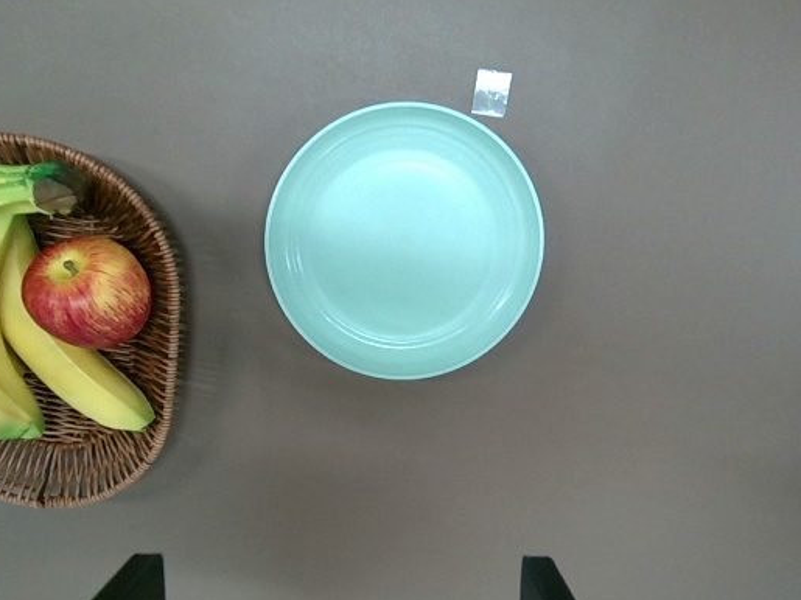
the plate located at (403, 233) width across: 20 centimetres.
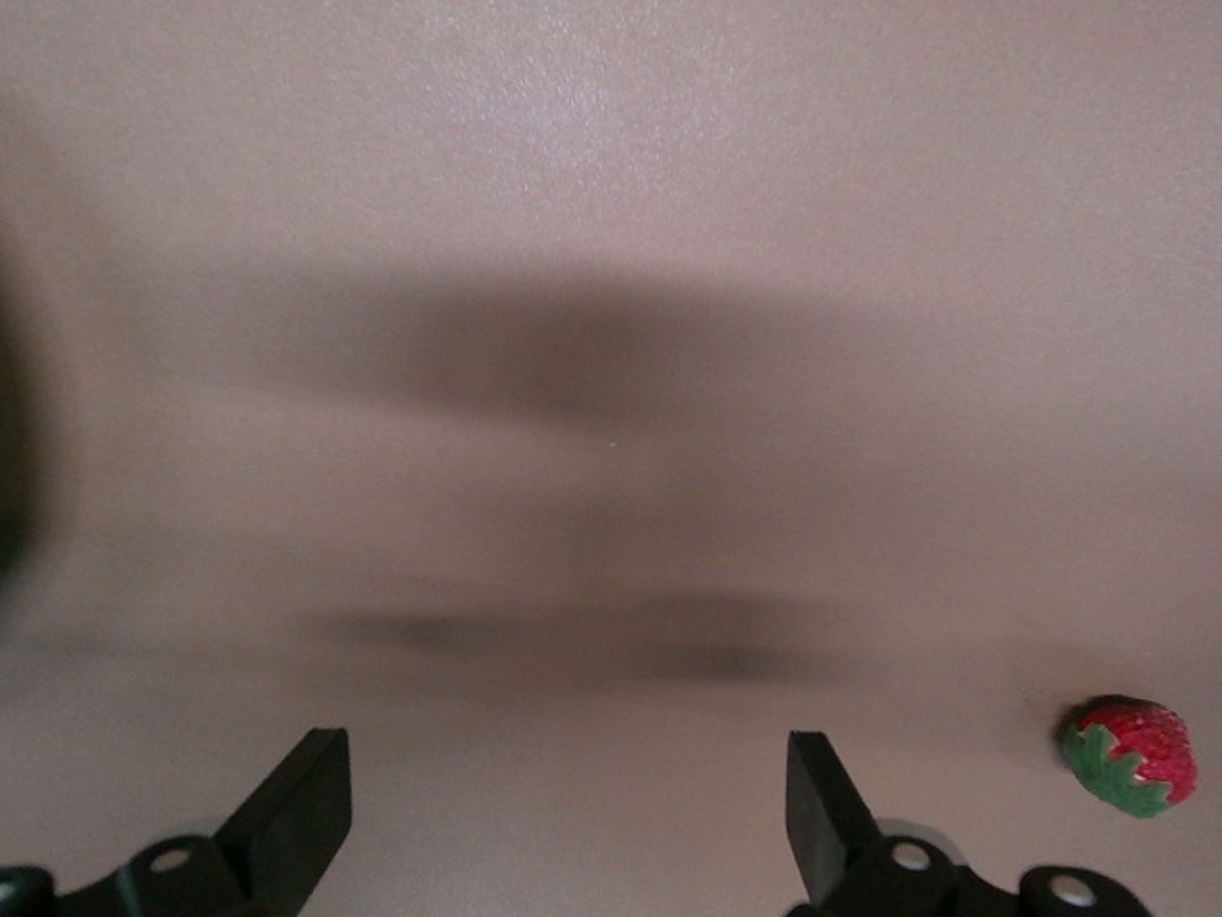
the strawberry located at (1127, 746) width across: 3 centimetres.
